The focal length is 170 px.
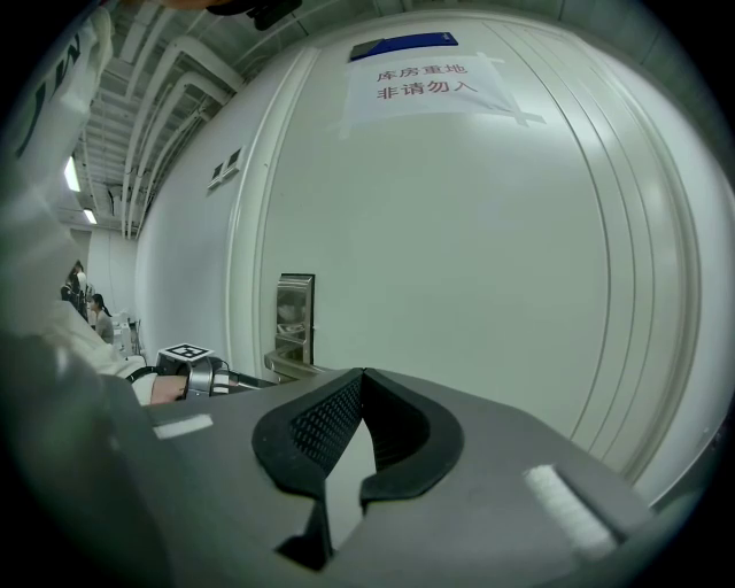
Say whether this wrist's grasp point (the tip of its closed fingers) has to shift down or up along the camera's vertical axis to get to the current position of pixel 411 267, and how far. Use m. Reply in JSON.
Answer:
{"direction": "up", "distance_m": 0.080}

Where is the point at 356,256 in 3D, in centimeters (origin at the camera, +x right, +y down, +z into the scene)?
(-1.5, -4.4, 22.9)

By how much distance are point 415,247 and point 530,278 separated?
0.471 feet

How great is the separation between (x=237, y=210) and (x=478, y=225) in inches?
17.23

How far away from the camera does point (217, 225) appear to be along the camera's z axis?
14.57 inches

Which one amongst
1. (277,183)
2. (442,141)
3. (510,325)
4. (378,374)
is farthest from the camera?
(277,183)

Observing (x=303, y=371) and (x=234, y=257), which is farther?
(x=234, y=257)

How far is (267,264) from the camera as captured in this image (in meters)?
0.29

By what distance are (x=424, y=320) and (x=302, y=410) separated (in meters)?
0.17

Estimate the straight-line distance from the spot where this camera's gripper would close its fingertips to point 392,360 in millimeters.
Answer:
118

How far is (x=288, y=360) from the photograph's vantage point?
21.5cm

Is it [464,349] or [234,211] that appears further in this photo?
[234,211]

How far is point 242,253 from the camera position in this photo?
0.30 meters

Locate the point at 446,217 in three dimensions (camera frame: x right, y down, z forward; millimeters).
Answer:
(94, -87, 191)

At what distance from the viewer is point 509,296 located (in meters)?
0.17

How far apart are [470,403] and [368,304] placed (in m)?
0.17

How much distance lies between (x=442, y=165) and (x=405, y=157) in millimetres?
52

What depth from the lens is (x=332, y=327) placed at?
24.0 centimetres

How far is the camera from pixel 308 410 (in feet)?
0.20

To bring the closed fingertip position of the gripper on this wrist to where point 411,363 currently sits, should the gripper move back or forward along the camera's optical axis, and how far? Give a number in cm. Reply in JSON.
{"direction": "forward", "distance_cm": 9.7}

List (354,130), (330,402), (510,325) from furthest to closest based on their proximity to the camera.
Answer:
(354,130) → (510,325) → (330,402)

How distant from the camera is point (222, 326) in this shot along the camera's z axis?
346mm

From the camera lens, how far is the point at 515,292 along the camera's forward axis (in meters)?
0.16

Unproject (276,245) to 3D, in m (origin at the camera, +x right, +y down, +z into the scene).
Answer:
(-0.161, -0.078, 0.280)

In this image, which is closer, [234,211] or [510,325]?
[510,325]

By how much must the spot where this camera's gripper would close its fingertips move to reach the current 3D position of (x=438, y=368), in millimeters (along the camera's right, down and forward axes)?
(92, 43, 86)

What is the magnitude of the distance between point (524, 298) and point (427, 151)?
227 mm
